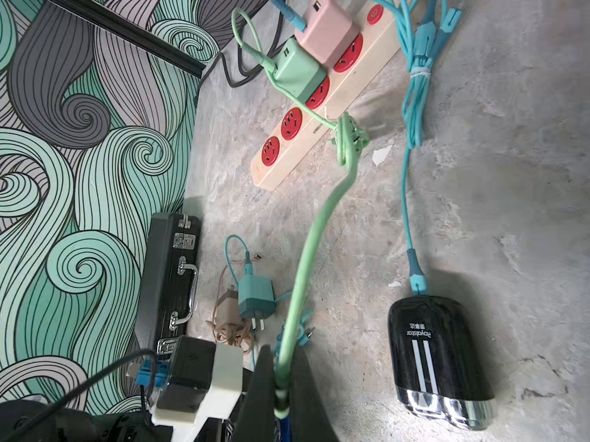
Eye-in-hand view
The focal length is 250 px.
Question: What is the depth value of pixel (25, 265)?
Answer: 48.5 centimetres

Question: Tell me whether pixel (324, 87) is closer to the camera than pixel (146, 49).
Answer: yes

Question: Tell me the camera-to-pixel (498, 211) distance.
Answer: 17.6 centimetres

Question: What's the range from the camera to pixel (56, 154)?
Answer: 51.3 centimetres

